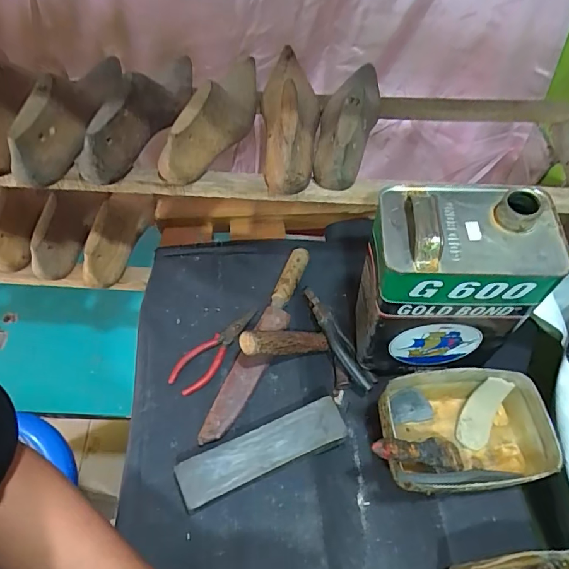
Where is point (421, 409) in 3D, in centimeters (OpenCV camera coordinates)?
(16.6, 15.2, 54.7)

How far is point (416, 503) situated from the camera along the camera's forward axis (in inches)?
20.58

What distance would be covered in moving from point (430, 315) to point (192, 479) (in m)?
0.31

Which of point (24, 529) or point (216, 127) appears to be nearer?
point (24, 529)

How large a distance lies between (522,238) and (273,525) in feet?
1.29

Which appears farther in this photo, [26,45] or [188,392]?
[26,45]

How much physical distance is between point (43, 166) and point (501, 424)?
2.001 feet

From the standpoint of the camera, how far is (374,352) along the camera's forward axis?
568 millimetres

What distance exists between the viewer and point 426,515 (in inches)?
20.17

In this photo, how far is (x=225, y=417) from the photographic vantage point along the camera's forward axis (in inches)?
21.49

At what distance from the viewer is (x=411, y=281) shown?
0.41m

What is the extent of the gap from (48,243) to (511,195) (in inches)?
22.98

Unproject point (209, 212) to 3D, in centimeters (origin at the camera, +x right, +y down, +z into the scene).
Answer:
(-12.1, -11.5, 72.2)

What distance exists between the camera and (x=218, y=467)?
491mm

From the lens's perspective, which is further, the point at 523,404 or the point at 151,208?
the point at 151,208

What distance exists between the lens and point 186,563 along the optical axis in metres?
0.47

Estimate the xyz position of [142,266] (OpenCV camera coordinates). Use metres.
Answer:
(-0.220, -0.028, 0.694)

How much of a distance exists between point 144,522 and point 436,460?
12.77 inches

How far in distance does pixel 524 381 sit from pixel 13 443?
518 mm

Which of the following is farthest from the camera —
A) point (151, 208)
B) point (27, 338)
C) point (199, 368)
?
point (27, 338)

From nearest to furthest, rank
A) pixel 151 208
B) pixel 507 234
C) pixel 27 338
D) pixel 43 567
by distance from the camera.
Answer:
pixel 43 567 → pixel 507 234 → pixel 151 208 → pixel 27 338

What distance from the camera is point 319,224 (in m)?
0.75

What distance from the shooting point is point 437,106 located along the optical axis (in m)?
0.64
